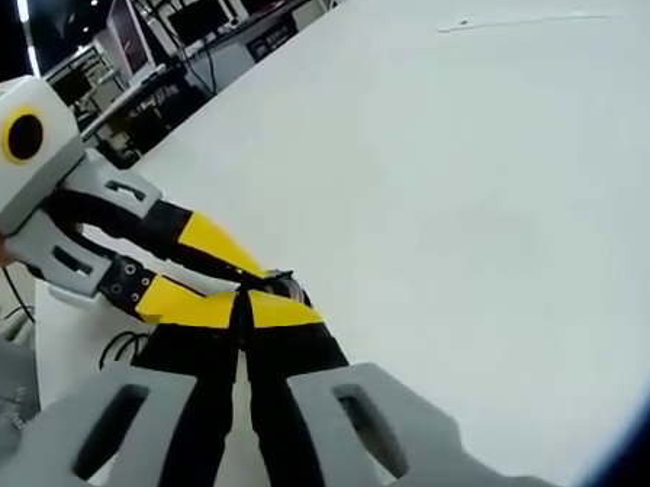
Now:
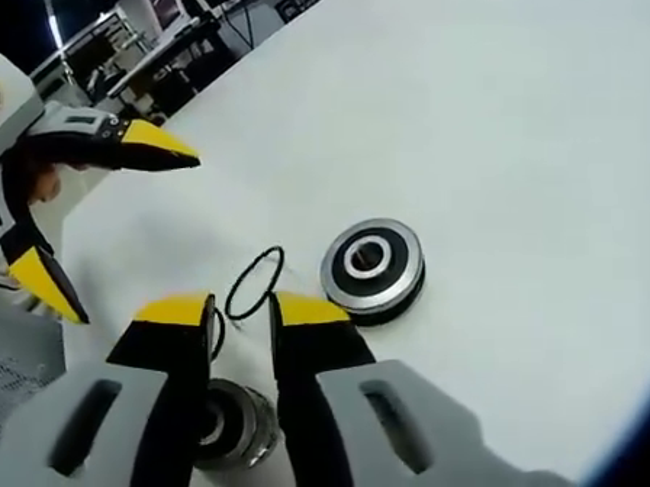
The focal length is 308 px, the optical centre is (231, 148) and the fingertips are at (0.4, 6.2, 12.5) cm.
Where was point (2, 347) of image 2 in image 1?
out of view
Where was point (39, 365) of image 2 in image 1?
[20, 388]
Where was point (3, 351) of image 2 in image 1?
out of view
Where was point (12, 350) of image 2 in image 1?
out of view
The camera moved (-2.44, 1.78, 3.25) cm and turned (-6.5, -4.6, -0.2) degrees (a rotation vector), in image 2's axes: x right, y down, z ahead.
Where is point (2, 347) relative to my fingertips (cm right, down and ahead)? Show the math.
Match in image 1: out of view, so can't triangulate
Estimated depth ~ 15.3 cm
Right of the camera ~ -18.2 cm
Down from the camera ~ 15.7 cm
From the fingertips = (right, down, depth) - fingertips = (-18.2, 15.7, 15.3) - (0.4, 6.2, 12.5) = (-18.6, 9.5, 2.8) cm
Would the fingertips close on that exact spot? no
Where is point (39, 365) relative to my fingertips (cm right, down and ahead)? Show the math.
Match in image 1: (20, 388)
Lens distortion: too large to triangulate
Estimated depth ~ 16.2 cm
Right of the camera ~ -15.2 cm
Down from the camera ~ 17.2 cm
From the fingertips = (right, down, depth) - fingertips = (-15.2, 17.2, 16.2) - (0.4, 6.2, 12.5) = (-15.6, 11.0, 3.7) cm
Would the fingertips close on that exact spot? no
